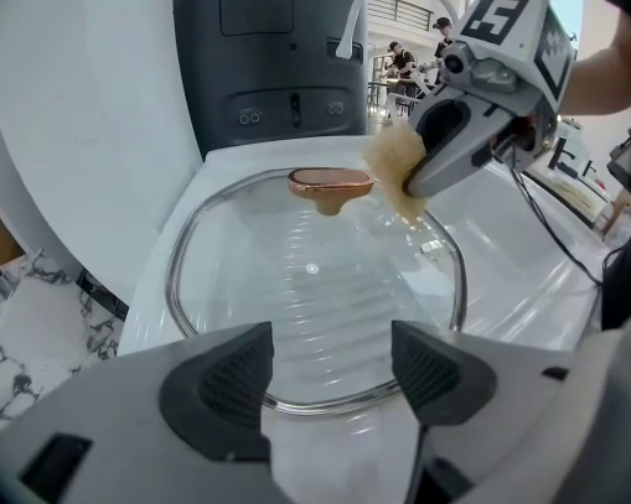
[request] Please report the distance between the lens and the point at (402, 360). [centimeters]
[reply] Maybe 7.3 centimeters.
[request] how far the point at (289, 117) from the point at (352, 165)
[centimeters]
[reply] Roughly 24.1 centimeters.
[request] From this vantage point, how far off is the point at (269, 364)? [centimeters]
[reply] Maybe 8.9 centimeters.
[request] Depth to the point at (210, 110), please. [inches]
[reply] The camera is 12.9 inches from the point at (210, 110).
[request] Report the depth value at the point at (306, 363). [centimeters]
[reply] Around 13.2 centimeters.
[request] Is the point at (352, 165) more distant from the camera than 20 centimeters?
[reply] Yes
